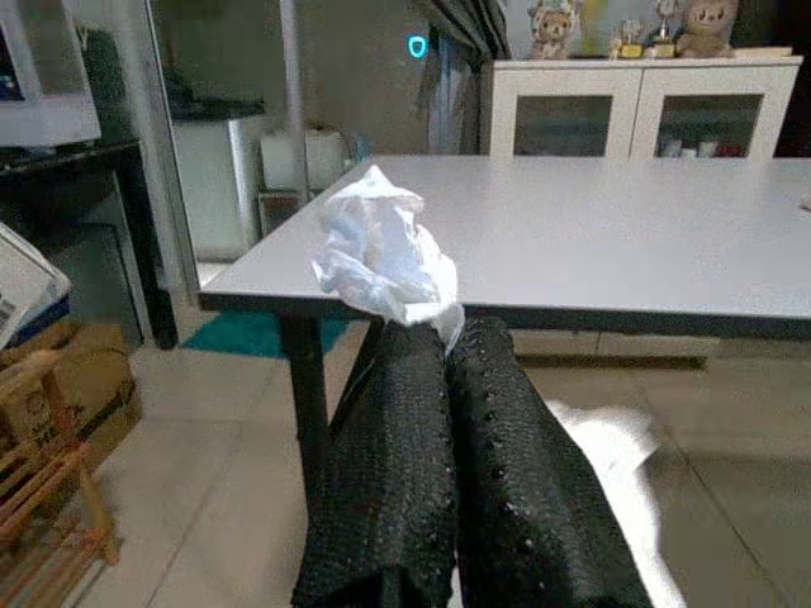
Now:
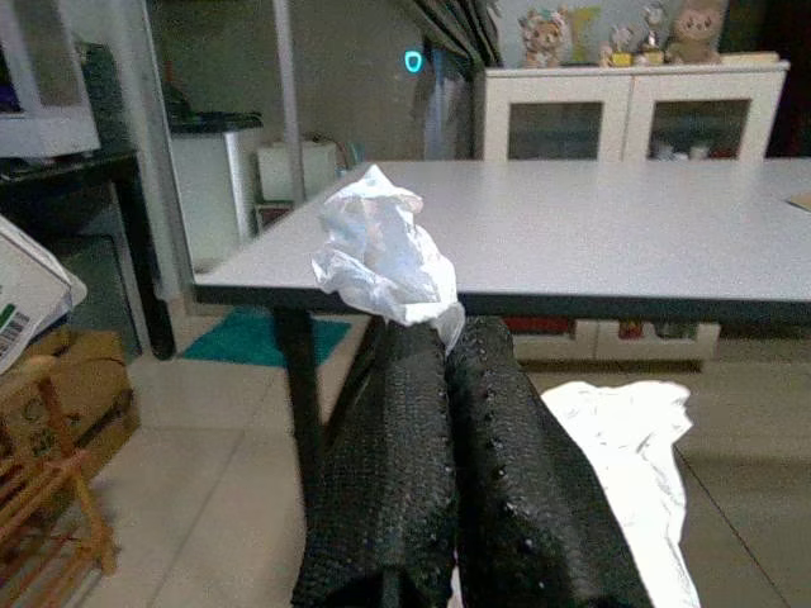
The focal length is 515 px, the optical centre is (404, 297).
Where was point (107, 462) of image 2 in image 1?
[109, 452]
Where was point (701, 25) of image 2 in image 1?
[713, 17]
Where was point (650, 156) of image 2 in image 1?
[658, 152]
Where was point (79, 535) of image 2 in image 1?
[82, 526]
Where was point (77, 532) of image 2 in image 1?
[81, 523]
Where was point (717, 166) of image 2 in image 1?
[726, 165]
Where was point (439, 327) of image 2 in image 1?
on the gripper
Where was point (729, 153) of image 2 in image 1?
[738, 149]
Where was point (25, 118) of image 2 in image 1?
[27, 107]
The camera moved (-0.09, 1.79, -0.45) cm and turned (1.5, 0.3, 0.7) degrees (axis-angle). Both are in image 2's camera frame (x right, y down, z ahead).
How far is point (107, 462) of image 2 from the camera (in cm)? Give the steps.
Same point in image 1: (109, 452)
Lens distortion: small
Without the rotation = (109, 452) rotated by (-1.5, -0.3, -0.7) degrees = (105, 471)
Shift in y = 471 - 462 = 9 px, too small to triangulate
Depth ≈ 118.2 cm
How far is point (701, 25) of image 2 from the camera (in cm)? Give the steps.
Same point in image 1: (713, 17)
Lens distortion: small
Without the rotation = (713, 17) rotated by (-1.5, -0.3, -0.7) degrees = (702, 31)
Shift in y = 31 - 25 = 6 px, too small to triangulate
Depth ≈ 139.4 cm
